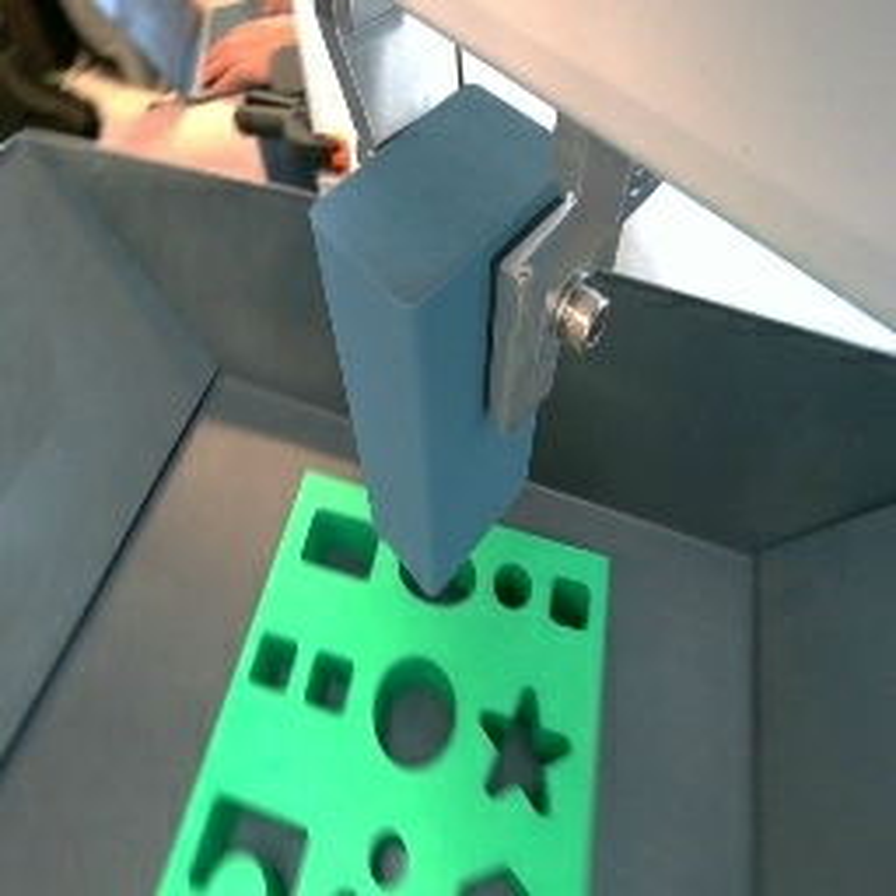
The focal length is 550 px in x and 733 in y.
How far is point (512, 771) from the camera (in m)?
0.367
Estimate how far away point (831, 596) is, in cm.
37.2
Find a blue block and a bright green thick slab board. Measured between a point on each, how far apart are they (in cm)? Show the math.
Blue block: pixel (407, 246), depth: about 11.2 cm
Bright green thick slab board: pixel (376, 736), depth: about 34.1 cm
Offset across the image: about 17.0 cm
Depth offset = 34.1 - 11.2 = 22.9 cm
Distance = sqrt(offset across the image^2 + depth offset^2) = sqrt(17.0^2 + 22.9^2) = 28.5 cm
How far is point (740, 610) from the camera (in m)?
0.418
